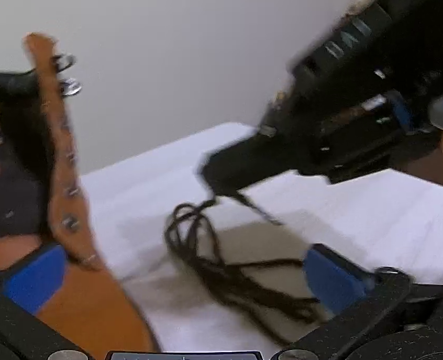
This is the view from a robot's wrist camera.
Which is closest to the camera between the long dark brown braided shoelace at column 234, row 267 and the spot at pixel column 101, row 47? The long dark brown braided shoelace at column 234, row 267, I think.
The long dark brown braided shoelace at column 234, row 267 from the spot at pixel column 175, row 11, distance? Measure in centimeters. Straight line: 144.6 cm.
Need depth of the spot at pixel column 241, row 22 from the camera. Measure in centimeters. Close to 165.3 cm.
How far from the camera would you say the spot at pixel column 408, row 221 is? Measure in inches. Roughly 11.8 in.
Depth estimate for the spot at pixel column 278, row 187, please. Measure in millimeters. It's roughly 374 mm from the lens.
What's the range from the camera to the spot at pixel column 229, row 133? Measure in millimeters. Around 524 mm.
